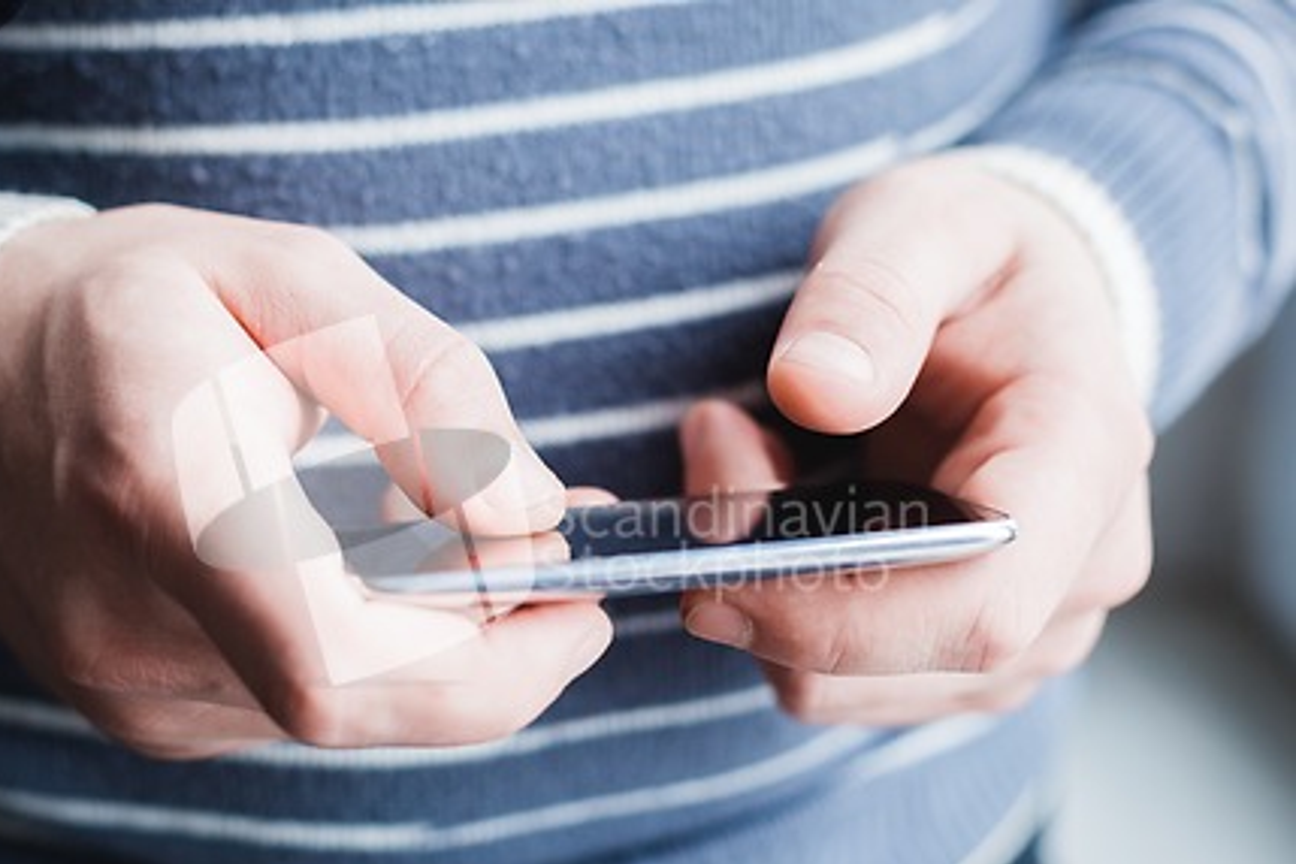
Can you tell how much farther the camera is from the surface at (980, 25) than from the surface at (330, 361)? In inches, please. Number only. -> 6.1
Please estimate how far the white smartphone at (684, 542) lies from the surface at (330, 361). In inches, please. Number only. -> 3.3
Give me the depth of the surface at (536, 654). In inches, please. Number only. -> 19.8
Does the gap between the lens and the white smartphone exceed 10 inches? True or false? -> true
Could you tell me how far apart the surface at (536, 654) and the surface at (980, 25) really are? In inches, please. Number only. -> 10.2
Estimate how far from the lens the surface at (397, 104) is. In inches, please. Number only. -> 22.7
